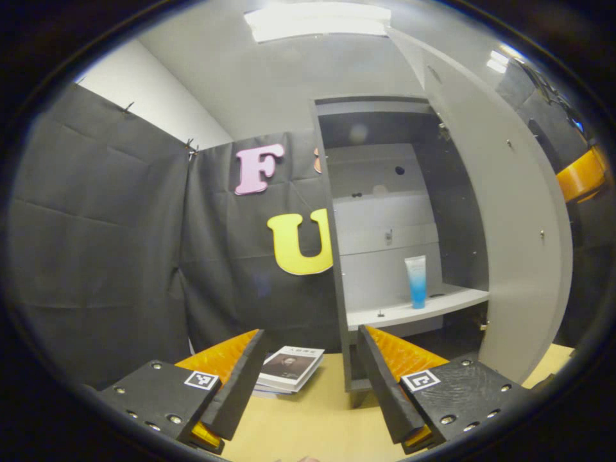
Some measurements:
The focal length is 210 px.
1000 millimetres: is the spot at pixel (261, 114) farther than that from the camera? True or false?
true

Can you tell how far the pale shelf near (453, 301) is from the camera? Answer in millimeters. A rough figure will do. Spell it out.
three hundred seventy-one millimetres

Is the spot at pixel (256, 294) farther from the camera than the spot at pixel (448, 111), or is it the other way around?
the spot at pixel (256, 294)

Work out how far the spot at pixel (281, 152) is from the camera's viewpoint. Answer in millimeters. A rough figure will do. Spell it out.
one thousand one hundred eleven millimetres

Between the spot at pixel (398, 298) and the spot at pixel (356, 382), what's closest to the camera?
the spot at pixel (356, 382)

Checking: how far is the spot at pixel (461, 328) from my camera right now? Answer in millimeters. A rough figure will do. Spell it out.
four hundred thirty-nine millimetres

